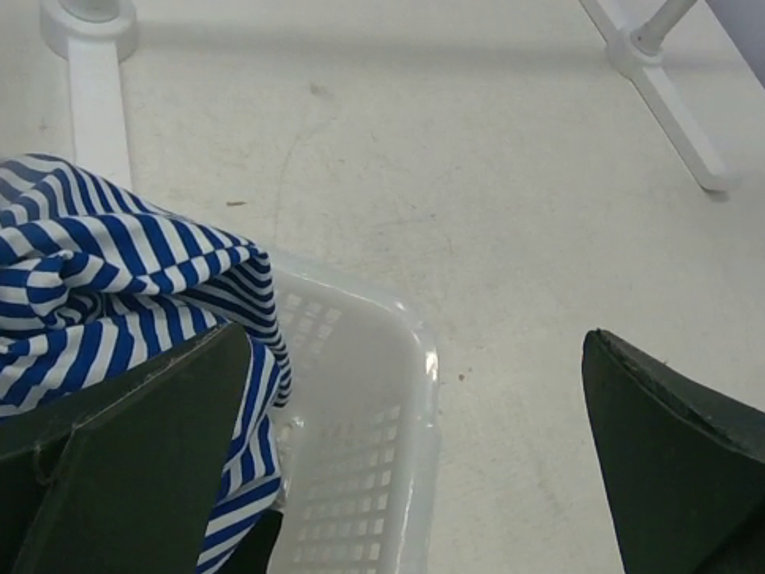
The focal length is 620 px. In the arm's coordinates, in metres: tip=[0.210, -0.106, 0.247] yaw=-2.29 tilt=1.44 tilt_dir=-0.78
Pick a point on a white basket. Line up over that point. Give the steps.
White basket: at (358, 429)
Going straight down, the gripper lands at: (248, 505)
Offset right in the picture ≈ 0.041 m
Offset up in the picture ≈ 0.031 m
Picture right, in the arm's axes = (cos(yaw), sin(yaw)) = (cos(-2.29), sin(-2.29)) = (-0.659, -0.752)
Picture up, in the arm's axes = (-sin(yaw), cos(yaw)) = (0.752, -0.659)
Move = offset right * picture right + offset up * picture up = 0.041 * (-0.659, -0.752) + 0.031 * (0.752, -0.659) = (-0.004, -0.051) m
New position = tip + move = (0.210, -0.106) + (-0.004, -0.051) = (0.206, -0.157) m
Distance to move = sqrt((-0.004)^2 + (-0.051)^2) = 0.051 m
Lined up before the move (within 0.02 m)? 0.051 >= 0.02, so no
